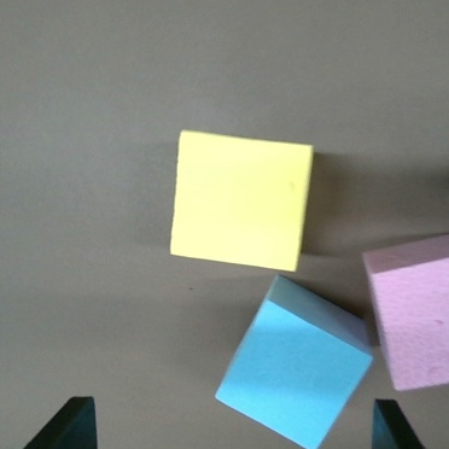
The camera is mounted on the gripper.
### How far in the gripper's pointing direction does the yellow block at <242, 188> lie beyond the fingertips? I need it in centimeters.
Something like 6 centimeters.

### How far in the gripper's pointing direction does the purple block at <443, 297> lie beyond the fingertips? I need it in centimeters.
Something like 5 centimeters.

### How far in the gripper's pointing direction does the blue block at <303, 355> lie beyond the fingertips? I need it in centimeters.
Something like 6 centimeters.

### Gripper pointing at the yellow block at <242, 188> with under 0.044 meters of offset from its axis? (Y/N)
N

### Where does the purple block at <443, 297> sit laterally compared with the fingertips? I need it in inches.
Looks like 4 inches to the right.

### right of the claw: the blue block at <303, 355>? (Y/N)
Y

